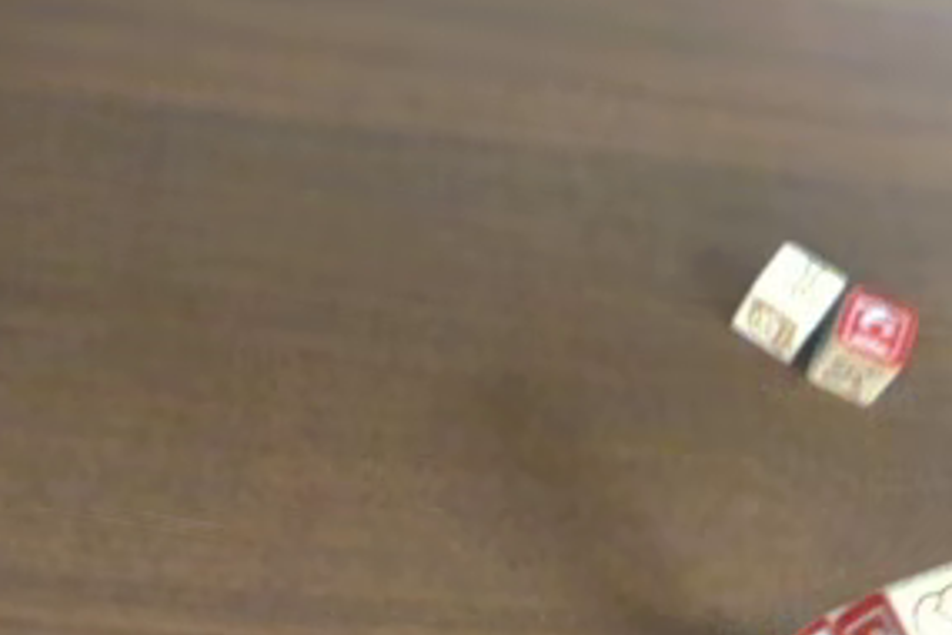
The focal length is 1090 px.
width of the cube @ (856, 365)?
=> My estimate is 1.3 in.
